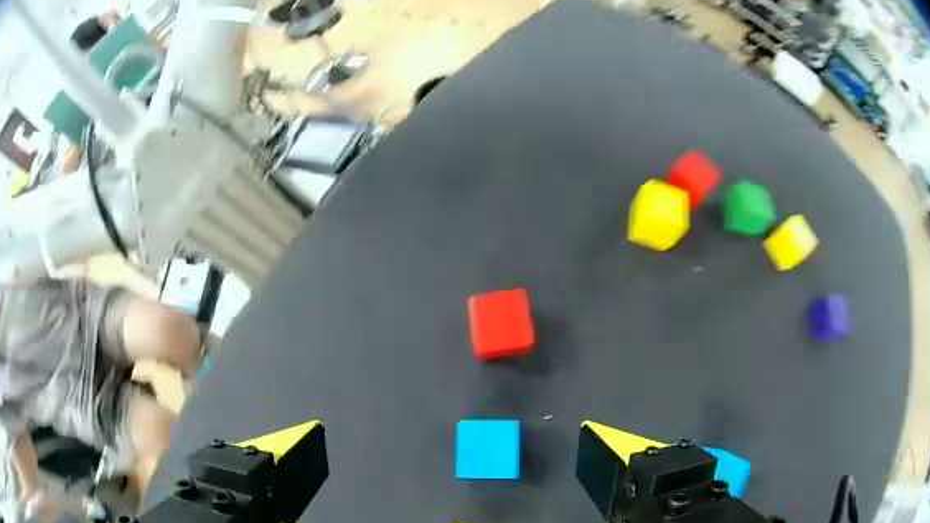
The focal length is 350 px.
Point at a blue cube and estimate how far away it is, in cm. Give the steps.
Position in the image: (487, 451)
Opposite edges: (455, 449), (520, 449)
Apparent size = 520 − 455 = 65 px
Physical size ≈ 3.1 cm
Depth = focal length × physical size / apparent size = 350 × 3.1 / 65 = 16.7 cm
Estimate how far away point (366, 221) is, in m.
0.244
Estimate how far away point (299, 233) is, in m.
0.250
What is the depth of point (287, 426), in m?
0.204
